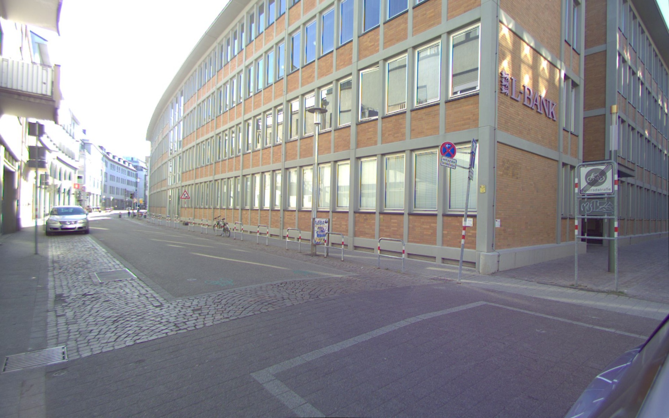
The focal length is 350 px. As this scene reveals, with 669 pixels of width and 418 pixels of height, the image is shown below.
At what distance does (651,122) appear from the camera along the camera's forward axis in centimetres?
2272

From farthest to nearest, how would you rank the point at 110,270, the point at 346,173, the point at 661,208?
the point at 661,208
the point at 346,173
the point at 110,270

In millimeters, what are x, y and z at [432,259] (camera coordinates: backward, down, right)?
(-10421, 1580, 3076)

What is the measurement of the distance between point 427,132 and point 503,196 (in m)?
2.86

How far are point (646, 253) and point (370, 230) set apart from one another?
11238mm

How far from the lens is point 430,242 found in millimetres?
10462

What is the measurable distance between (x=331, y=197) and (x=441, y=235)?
5230 mm

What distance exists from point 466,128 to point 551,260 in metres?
5.21

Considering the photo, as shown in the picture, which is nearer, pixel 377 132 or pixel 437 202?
pixel 437 202

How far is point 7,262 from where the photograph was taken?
8.63m

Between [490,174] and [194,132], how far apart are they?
1047 inches

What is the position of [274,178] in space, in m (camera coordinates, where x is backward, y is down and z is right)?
(-18.09, -1.32, -2.93)

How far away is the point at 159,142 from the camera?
46.2 m

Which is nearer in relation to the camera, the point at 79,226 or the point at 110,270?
the point at 110,270

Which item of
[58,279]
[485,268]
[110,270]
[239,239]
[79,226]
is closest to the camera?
[58,279]

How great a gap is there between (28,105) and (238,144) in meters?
12.0

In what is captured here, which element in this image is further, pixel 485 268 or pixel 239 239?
pixel 239 239

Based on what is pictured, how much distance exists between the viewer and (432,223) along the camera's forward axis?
34.1ft

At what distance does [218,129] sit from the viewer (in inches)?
969

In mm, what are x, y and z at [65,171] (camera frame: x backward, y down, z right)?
(-54733, -5085, -41875)

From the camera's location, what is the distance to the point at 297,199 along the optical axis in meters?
16.1

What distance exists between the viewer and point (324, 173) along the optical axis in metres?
14.8

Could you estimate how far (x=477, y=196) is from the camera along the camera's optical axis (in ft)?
31.1
